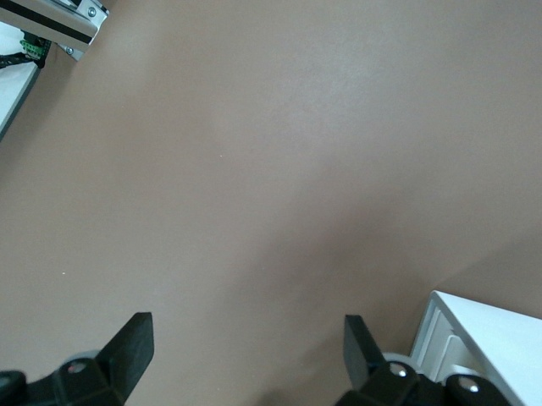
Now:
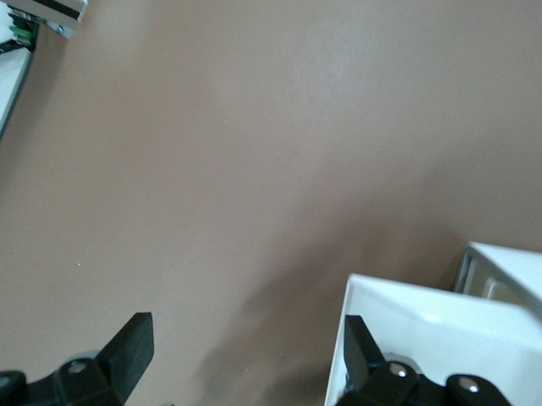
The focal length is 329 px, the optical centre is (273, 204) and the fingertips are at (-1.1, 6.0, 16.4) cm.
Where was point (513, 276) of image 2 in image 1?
[467, 332]
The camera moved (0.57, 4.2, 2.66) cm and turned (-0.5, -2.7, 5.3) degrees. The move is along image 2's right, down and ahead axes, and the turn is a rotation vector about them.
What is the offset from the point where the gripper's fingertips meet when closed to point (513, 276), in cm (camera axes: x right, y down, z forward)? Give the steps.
Match in image 1: (467, 332)
Lens distortion: small
Corrected for the turn = (467, 332) rotated by (0.5, 2.7, -5.3) degrees = (499, 313)
Disparity in y = 313 - 276 = 37 px
Pixels from centre = 313 - 204 = 109 px
Depth = (focal length * move down - pixels from centre * move ahead) / disparity = (329 * 4.2 - 109 * 2.66) / 37 = (1381.8 - 289.94) / 37 = 1091.86 / 37 = 29.5 cm
Right of the camera ~ 21.9 cm
Down from the camera ~ 6.5 cm
Offset = (right, down, depth) - fingertips = (21.9, 6.5, 29.5) - (-1.1, 6.0, 16.4) = (23.0, 0.5, 13.1) cm
Would the fingertips close on that exact spot? no
